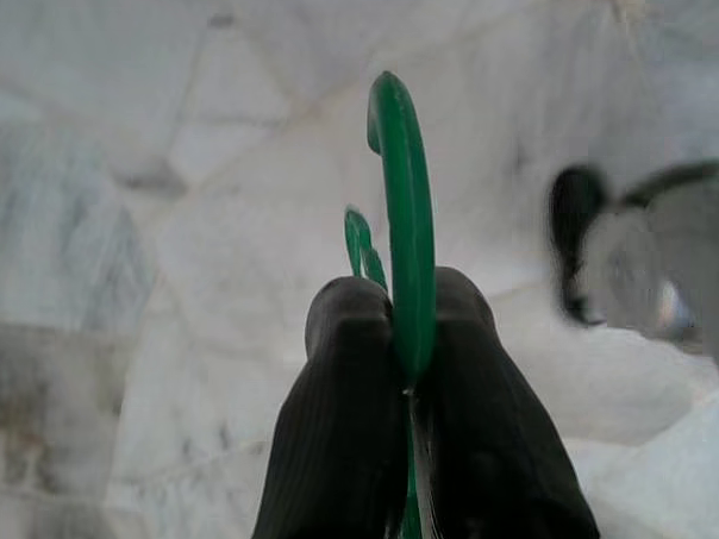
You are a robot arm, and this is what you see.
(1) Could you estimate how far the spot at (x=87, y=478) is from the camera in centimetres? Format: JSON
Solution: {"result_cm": 84.4}
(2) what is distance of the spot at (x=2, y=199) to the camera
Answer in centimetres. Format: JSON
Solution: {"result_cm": 79.7}
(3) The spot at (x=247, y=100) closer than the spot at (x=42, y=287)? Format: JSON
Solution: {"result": true}
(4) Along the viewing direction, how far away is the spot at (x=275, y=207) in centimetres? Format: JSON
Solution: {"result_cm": 67.1}
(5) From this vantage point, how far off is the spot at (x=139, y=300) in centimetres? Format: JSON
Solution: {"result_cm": 75.1}
